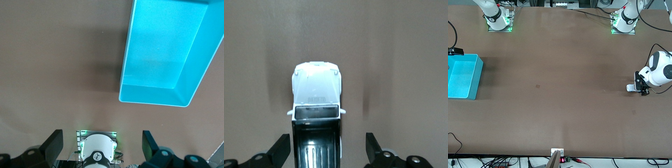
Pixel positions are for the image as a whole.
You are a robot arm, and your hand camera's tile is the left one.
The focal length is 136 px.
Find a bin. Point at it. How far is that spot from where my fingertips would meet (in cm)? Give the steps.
Where the fingertips would meet: at (103, 133), depth: about 16.4 cm
Bin: at (154, 96), depth: about 48.2 cm
Ahead = object depth - fingertip depth = 48.2 - 16.4 = 31.8 cm
Right of the fingertips: about 15.8 cm
Down from the fingertips: about -1.8 cm
Total distance = sqrt(ahead^2 + right^2 + down^2) = sqrt(31.8^2 + 15.8^2 + (-1.8)^2) = 35.6 cm
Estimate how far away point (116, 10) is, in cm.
39.4
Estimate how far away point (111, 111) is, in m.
0.60
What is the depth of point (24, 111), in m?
0.59
